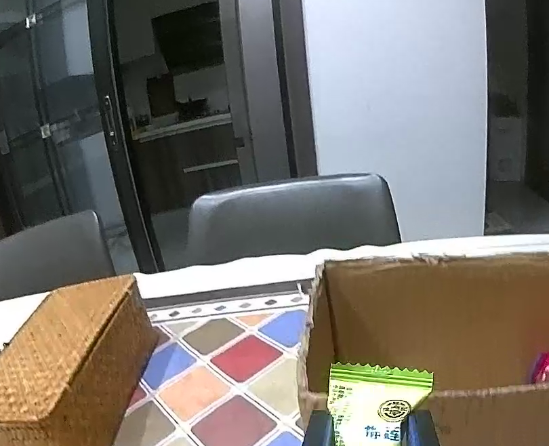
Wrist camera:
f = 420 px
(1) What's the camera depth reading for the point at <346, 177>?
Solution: 73.3 centimeters
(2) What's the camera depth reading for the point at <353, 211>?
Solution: 71.2 centimeters
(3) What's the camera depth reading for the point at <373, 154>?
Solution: 137.4 centimeters
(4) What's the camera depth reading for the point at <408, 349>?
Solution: 32.0 centimeters
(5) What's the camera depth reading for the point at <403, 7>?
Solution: 118.7 centimeters
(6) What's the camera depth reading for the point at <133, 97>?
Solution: 368.6 centimeters
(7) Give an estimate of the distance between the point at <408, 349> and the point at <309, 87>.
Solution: 114.4 centimeters
